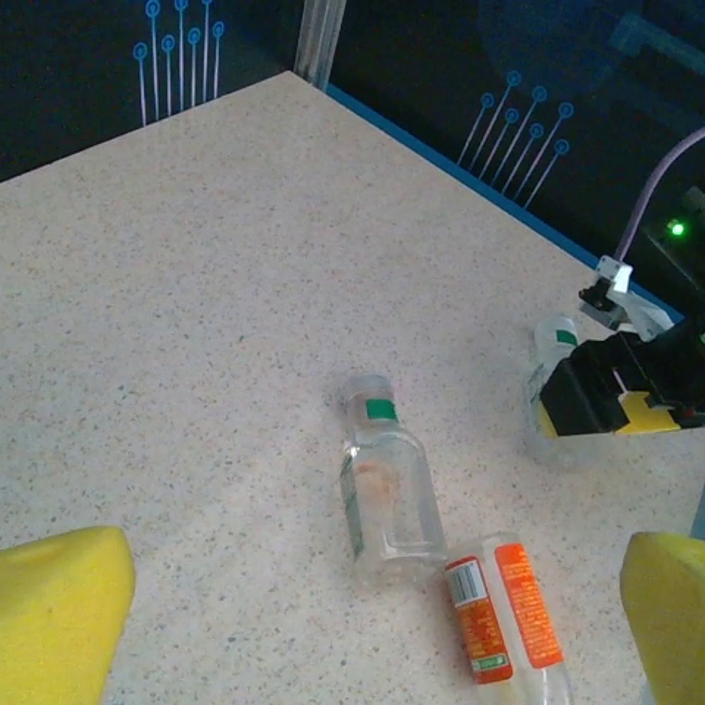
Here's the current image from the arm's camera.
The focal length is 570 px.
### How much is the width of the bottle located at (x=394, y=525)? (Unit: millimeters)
64mm

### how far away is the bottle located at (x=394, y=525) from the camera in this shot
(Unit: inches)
15.0in

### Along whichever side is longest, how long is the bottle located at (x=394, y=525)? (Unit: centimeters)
15.8cm

